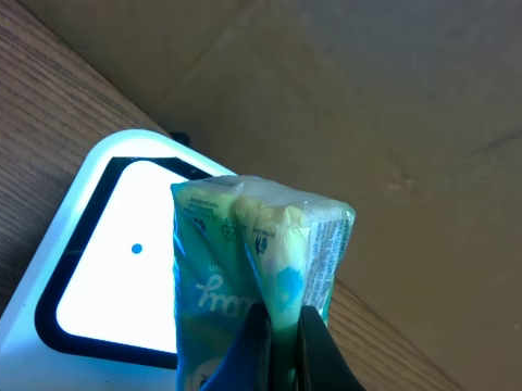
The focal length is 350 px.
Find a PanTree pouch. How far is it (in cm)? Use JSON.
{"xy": [261, 232], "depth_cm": 8.0}
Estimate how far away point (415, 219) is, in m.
0.254
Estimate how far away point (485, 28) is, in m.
0.157
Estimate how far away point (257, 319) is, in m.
0.082
